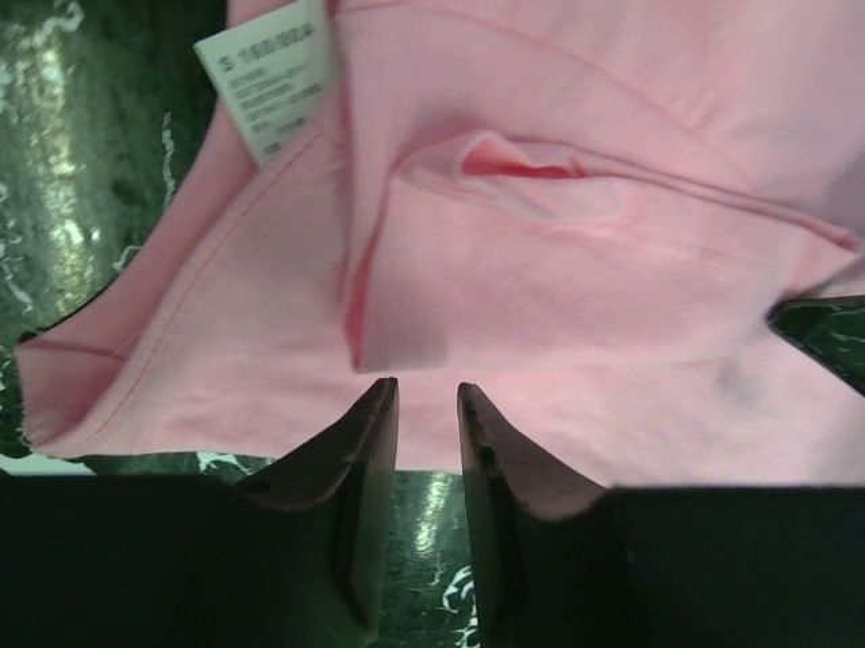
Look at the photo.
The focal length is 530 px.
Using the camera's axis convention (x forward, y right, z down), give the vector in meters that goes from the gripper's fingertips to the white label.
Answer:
[-0.019, -0.038, -0.085]
